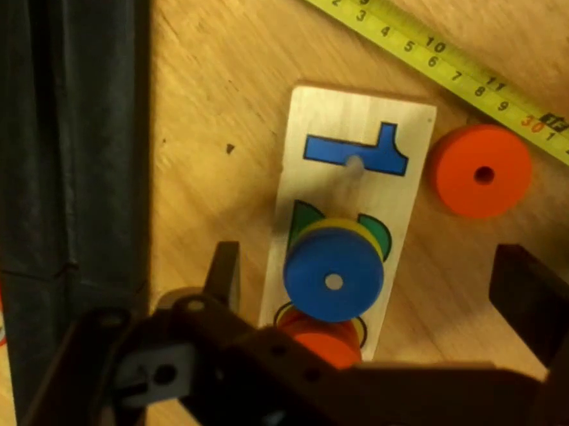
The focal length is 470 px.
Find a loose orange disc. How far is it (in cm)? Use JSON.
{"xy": [459, 175], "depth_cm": 17.9}
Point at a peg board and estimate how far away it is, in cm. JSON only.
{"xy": [357, 107], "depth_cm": 17.3}
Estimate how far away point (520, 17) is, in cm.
16.7
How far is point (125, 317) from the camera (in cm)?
10.9
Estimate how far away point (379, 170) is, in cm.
18.0
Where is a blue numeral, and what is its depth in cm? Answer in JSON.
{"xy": [332, 150], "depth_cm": 17.9}
